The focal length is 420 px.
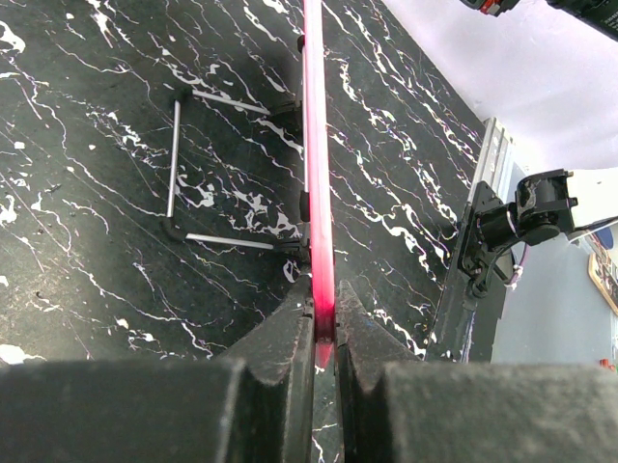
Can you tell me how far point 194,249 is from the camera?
372 mm

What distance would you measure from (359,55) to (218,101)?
0.909ft

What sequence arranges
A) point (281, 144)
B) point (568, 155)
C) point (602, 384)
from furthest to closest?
point (568, 155) → point (281, 144) → point (602, 384)

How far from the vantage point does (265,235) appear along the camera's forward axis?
1.377 ft

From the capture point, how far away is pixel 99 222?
0.33m

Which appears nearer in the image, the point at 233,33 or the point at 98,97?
the point at 98,97

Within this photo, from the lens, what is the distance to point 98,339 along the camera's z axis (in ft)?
1.01

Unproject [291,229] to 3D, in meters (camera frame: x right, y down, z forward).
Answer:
(-0.018, -0.002, 0.443)

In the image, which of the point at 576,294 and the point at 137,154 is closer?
the point at 137,154

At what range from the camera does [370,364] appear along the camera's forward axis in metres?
0.07

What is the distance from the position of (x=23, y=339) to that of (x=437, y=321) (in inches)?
17.31

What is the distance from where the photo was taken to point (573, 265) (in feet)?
2.80

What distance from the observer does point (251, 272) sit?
0.40 meters

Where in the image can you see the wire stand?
(218,170)

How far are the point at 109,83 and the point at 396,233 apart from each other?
0.36 m

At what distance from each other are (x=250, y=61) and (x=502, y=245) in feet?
1.46

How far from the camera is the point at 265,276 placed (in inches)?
15.96

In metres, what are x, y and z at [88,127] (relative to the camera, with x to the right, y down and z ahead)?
(-0.181, -0.085, 0.351)
